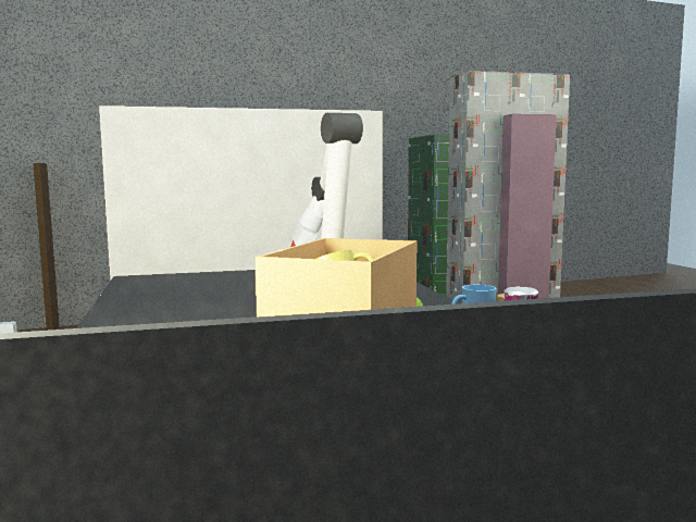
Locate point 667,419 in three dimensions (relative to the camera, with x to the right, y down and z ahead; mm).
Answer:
(342, 170, 661)

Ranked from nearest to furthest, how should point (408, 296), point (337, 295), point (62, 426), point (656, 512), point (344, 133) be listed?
point (62, 426)
point (656, 512)
point (337, 295)
point (408, 296)
point (344, 133)

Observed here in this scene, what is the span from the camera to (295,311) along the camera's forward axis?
1.005 m

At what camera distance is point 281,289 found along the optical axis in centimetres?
100.8

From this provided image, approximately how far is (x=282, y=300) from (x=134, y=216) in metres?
1.316

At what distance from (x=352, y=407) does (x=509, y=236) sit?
1.931 m

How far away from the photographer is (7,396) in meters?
0.493

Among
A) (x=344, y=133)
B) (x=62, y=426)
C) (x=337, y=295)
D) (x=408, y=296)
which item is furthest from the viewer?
(x=344, y=133)

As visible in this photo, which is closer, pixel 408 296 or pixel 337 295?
pixel 337 295

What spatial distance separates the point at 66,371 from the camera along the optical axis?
0.501 m

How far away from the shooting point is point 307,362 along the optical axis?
551mm

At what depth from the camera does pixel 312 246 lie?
4.017 feet

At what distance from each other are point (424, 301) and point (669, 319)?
1.065 meters

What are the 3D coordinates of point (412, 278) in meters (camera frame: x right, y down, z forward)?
(0.127, 0.035, 1.208)

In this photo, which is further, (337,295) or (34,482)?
(337,295)

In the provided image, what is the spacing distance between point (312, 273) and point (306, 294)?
36 millimetres

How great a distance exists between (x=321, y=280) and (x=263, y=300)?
0.366 feet

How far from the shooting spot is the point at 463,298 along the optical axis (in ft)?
4.493

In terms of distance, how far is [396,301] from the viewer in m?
1.100

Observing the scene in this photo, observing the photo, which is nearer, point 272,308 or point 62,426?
point 62,426

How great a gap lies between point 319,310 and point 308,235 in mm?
643

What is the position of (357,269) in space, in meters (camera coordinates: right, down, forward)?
(0.014, 0.013, 0.958)

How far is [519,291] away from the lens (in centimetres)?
120.8
